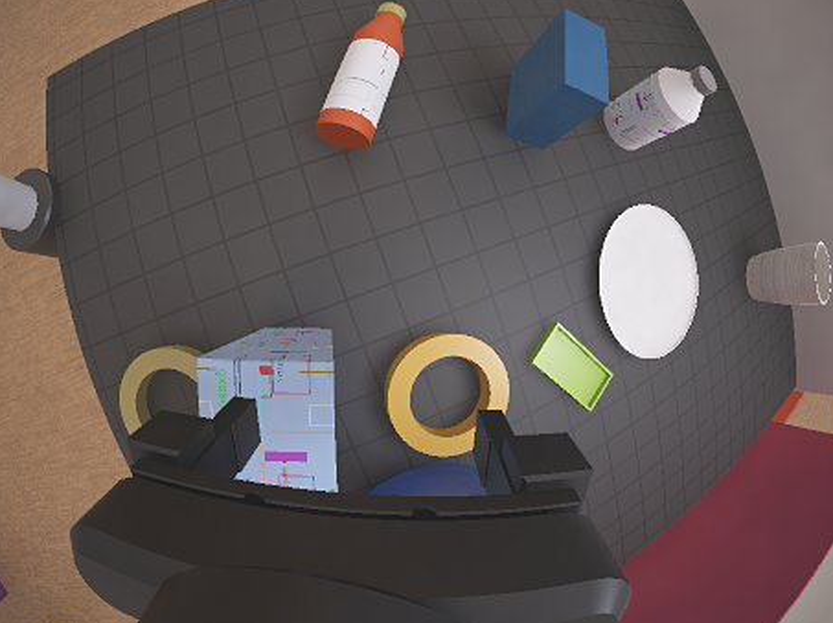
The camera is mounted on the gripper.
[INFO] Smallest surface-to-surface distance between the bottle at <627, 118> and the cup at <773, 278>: 291 millimetres
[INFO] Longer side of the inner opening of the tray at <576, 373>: 95 millimetres
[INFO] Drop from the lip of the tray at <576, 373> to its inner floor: 8 millimetres
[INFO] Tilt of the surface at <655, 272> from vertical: 90 deg
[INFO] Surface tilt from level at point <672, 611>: 90 deg
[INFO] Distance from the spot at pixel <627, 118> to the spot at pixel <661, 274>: 196 millimetres
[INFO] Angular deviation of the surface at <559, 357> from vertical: 90 deg
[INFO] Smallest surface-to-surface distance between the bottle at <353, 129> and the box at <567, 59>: 125 millimetres
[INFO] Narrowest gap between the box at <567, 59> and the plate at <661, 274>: 114 millimetres
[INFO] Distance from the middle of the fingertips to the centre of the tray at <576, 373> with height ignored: 241 millimetres
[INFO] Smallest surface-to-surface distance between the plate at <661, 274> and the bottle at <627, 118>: 75 millimetres
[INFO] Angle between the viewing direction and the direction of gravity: 13 deg
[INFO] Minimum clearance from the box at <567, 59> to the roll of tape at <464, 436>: 211 millimetres
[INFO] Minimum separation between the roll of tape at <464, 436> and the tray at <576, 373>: 35 millimetres
